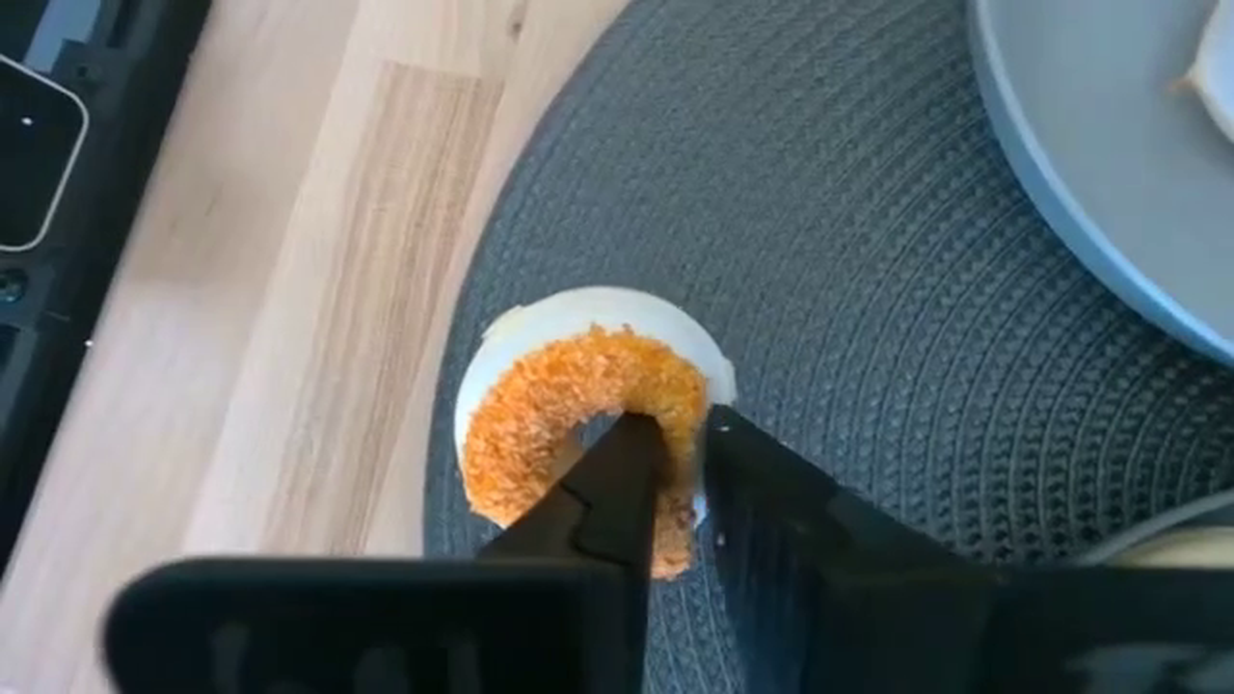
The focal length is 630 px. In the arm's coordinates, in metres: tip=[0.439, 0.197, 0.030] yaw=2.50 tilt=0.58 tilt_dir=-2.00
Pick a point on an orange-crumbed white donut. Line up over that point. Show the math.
Orange-crumbed white donut: pixel (577, 417)
Where the gripper would land: (675, 453)
Error right in the picture ≈ -0.015 m
Error up in the picture ≈ 0.005 m
Picture right, in the arm's axes = (cos(yaw), sin(yaw)) = (cos(2.50), sin(2.50)) = (-0.801, 0.598)
Picture up, in the arm's axes = (-sin(yaw), cos(yaw)) = (-0.598, -0.801)
Move = error right × picture right + error up × picture up = -0.015 × (-0.801, 0.598) + 0.005 × (-0.598, -0.801) = (0.009, -0.013) m
New position = tip + move = (0.439, 0.197) + (0.009, -0.013) = (0.448, 0.184) m
Distance to move = √(0.009² + (-0.013)²) = 0.016 m
Lined up before moving (within 0.02 m)? 0.016 < 0.02, so yes
